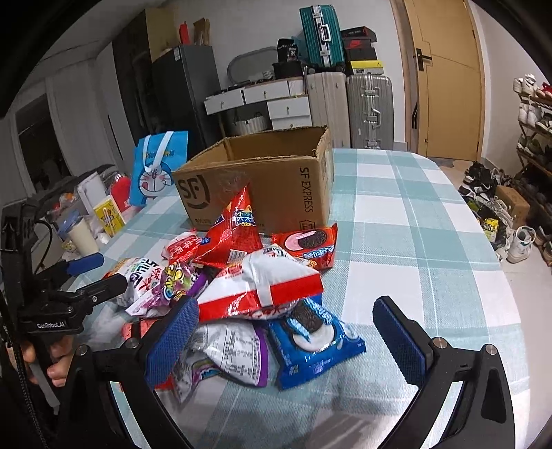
- point <375, 244> camera distance (centimetres): 25.2
- point <337, 115> depth value (centimetres): 152.5
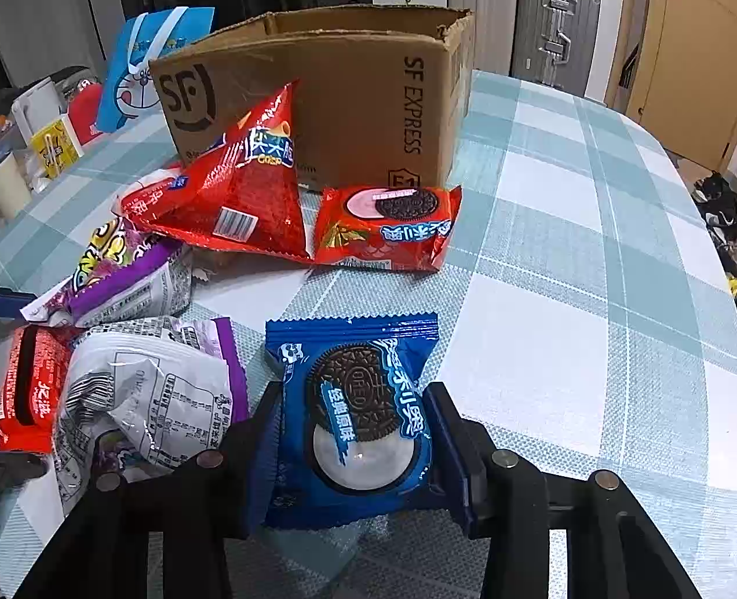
- point <497, 547> camera distance (centimetres): 5.1
- point <444, 299> depth value (centimetres): 17.7
